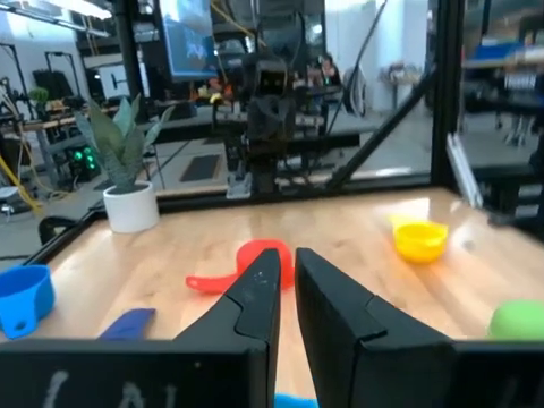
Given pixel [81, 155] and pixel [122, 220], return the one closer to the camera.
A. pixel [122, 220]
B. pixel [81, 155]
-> A
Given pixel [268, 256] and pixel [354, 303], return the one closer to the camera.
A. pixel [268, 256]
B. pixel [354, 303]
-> B
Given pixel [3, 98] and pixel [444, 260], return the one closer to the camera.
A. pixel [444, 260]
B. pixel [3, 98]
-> A
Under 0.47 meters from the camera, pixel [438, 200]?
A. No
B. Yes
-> A
